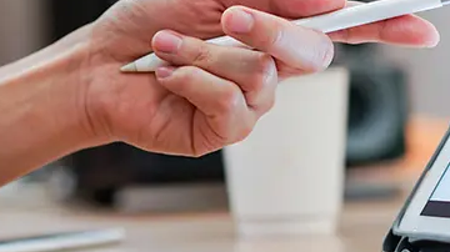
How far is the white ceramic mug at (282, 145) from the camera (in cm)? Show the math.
Opposite edges: (290, 77), (290, 235)
Real size ≈ 14.5 cm
Size in the image = 235 − 77 = 158 px
Focal length ≈ 1180 px
Depth = focal length × real size / size in the image = 1180 × 14.5 / 158 = 108.3 cm
